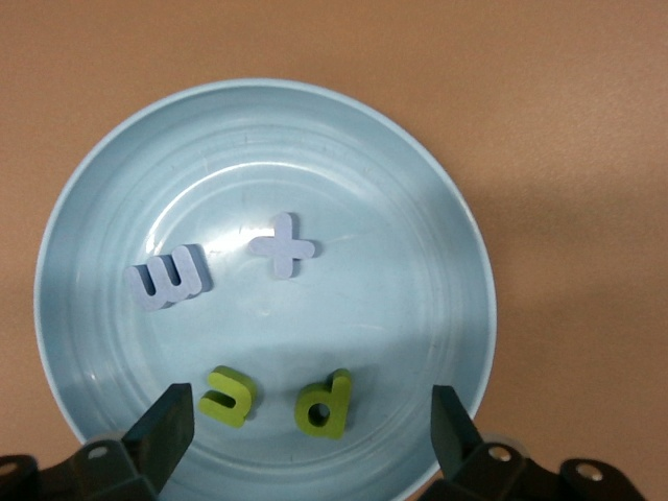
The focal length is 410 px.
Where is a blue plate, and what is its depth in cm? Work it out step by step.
Position in the image: (390, 303)
Edges: (36, 290), (493, 290)
Size in the image = 493 − 36 = 457 px
True size ≈ 19.5 cm
Depth = focal length × true size ÷ size in the image = 410 × 19.5 ÷ 457 = 17.5 cm
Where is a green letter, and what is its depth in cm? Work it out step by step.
Position in the image: (320, 409)
Edges: (298, 397), (348, 406)
Size in the image = √((348 − 298)² + (406 − 397)²) = 51 px
True size ≈ 2.4 cm
Depth = focal length × true size ÷ size in the image = 410 × 2.4 ÷ 51 = 19.3 cm
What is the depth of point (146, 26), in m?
0.190
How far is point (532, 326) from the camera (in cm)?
19.0
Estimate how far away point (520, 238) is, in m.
0.187
